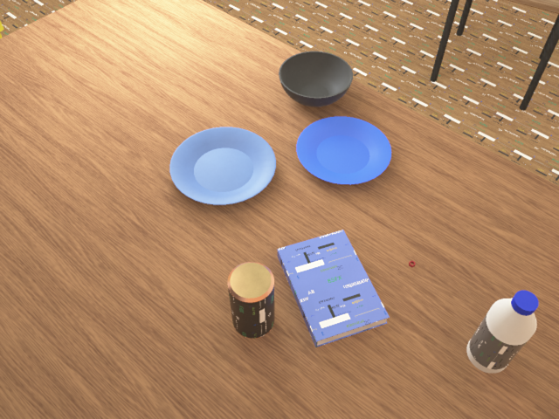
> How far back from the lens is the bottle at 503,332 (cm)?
72.6 cm
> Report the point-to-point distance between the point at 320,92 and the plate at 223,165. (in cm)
29.3 cm
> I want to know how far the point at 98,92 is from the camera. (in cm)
120.2 cm
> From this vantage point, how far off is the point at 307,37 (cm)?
253.9 cm
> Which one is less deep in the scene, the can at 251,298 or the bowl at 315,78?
the can
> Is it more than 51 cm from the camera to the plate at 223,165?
yep
